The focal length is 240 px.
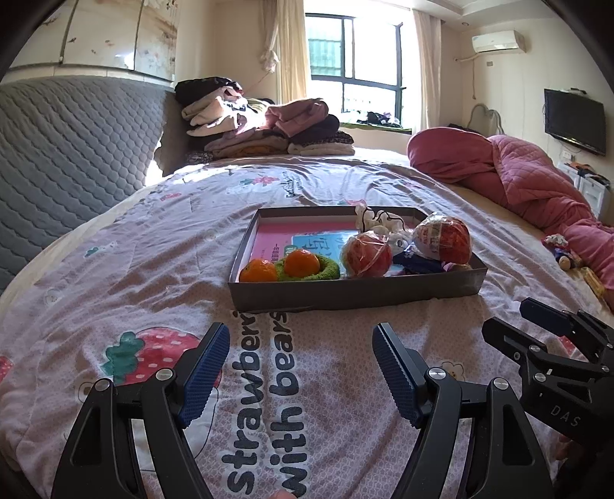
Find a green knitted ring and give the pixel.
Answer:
(326, 271)

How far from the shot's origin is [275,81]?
83.54 inches

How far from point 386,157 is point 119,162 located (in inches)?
52.82

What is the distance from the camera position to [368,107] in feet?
9.650

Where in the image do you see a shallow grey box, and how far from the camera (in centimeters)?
[357, 294], 22.5 centimeters

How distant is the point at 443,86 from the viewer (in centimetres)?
207.6

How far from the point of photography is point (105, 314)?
0.655 ft

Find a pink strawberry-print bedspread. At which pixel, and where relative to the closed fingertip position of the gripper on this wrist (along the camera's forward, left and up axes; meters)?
(154, 269), offset (0.153, 0.208, 0.026)

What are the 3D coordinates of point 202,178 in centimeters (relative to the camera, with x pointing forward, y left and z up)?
(72.1, 34.4, 28.9)

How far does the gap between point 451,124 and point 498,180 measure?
2751 millimetres

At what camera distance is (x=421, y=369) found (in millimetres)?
77

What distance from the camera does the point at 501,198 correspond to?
0.601 m

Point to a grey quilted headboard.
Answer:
[69,154]

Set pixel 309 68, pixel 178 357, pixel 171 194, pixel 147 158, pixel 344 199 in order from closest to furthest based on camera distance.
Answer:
pixel 178 357 < pixel 344 199 < pixel 171 194 < pixel 147 158 < pixel 309 68

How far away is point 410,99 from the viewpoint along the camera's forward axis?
2.489 metres

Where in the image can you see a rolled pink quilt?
(518, 173)

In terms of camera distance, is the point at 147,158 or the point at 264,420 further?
the point at 147,158

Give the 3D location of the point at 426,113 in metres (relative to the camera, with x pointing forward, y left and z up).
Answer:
(2.219, -1.526, 1.862)

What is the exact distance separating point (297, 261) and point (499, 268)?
31.2 centimetres

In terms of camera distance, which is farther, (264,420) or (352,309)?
(352,309)

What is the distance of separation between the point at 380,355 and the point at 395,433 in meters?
0.078

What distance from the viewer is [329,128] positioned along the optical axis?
45.97 inches
